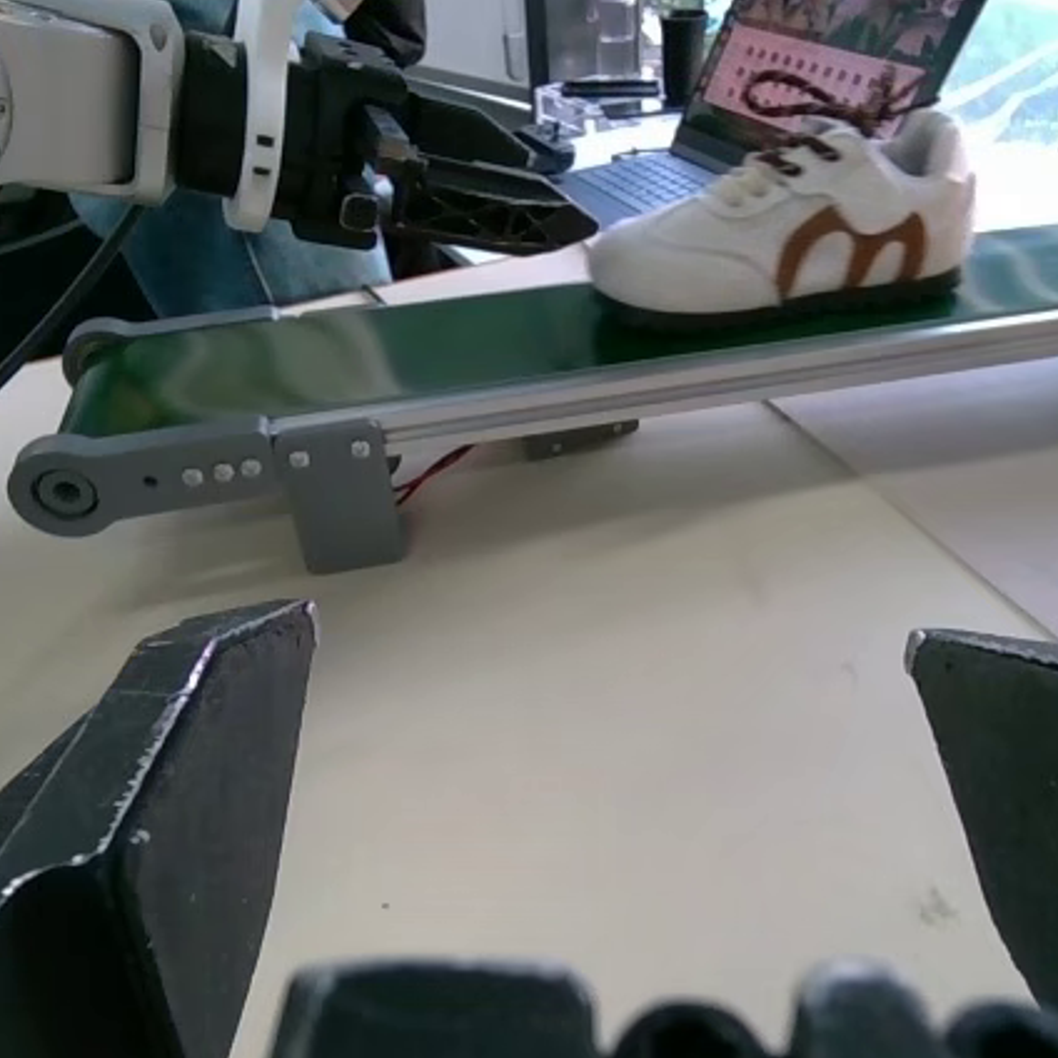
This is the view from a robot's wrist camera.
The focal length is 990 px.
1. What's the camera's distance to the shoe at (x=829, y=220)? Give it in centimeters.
35.7
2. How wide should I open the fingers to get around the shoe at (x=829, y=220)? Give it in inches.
2.3
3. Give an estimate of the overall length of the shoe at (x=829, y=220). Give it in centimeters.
14.6
